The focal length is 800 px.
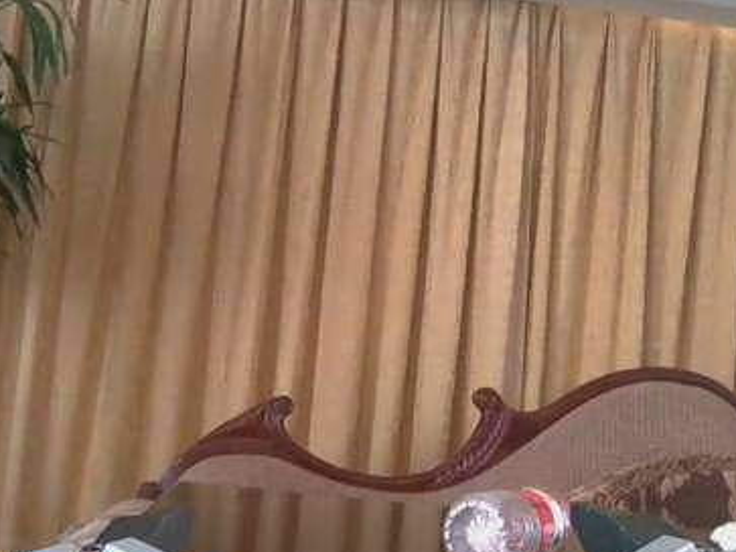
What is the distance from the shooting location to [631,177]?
9.456 feet

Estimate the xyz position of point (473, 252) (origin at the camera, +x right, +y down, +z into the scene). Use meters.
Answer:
(0.357, -0.077, 2.750)

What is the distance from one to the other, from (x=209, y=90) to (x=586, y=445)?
5.517 ft

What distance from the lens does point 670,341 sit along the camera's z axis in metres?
2.816

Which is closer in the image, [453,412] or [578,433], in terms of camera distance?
[578,433]

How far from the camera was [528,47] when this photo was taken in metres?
2.863

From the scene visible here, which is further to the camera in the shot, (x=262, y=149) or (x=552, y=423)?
(x=262, y=149)

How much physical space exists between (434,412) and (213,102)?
4.227 ft

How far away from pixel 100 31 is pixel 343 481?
68.54 inches

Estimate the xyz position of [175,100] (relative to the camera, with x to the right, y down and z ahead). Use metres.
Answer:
(-0.655, -0.592, 2.732)

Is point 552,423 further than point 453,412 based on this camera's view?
No

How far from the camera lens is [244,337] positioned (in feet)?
8.608

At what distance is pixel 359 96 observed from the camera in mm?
2800

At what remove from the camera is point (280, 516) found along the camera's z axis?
2.576 ft

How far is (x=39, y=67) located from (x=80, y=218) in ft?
1.745

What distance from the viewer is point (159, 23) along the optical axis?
2.761m

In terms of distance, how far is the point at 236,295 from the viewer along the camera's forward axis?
8.754 ft

